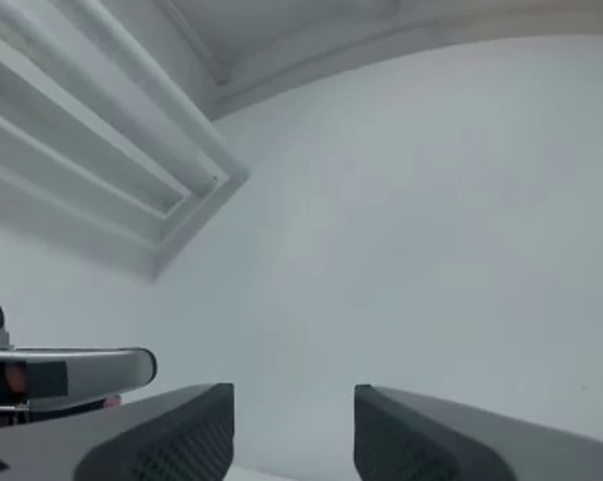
(1) Give me the depth of pixel 296,147.
Solution: 1216 mm.
(2) Depth estimate for pixel 204,93, please.
Solution: 1900 mm.
(3) Depth-wise, pixel 260,227 or pixel 353,258: which comes first?
Solution: Pixel 353,258.
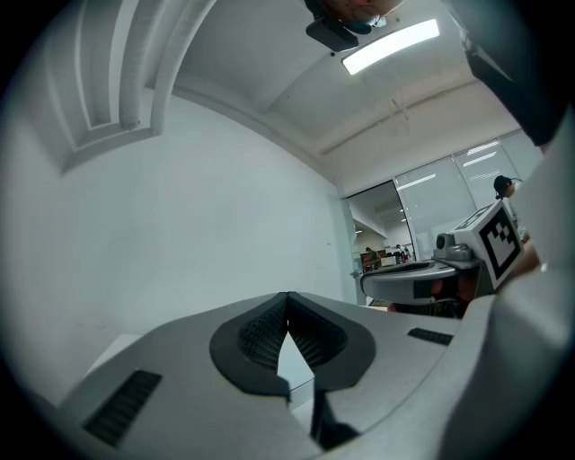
(4) Give me the depth of pixel 304,197.
Solution: 1509 mm.
(5) Depth estimate for pixel 183,253, please.
Solution: 628 mm.
(6) Depth-wise, pixel 341,200 or pixel 261,166: which comes first?
Solution: Pixel 261,166.
